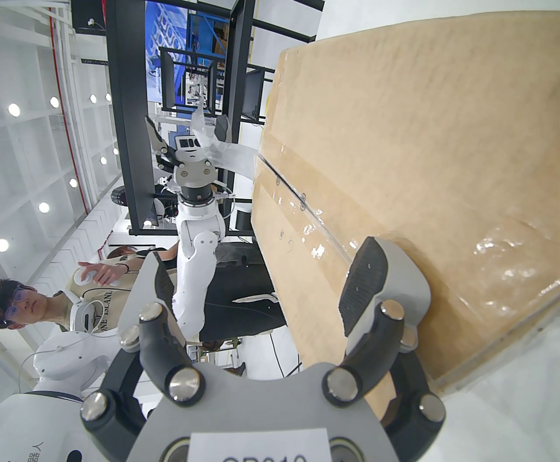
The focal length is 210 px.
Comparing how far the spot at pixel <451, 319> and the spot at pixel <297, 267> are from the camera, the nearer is the spot at pixel <451, 319>.
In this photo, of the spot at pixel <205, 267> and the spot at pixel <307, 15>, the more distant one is the spot at pixel <307, 15>.
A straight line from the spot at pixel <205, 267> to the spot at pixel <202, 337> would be fifty-three centimetres long.
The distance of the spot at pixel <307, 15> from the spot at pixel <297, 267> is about two hundred twenty-four centimetres.
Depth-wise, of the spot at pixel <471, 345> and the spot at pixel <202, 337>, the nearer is the spot at pixel <471, 345>.
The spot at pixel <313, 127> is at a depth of sixteen centimetres.
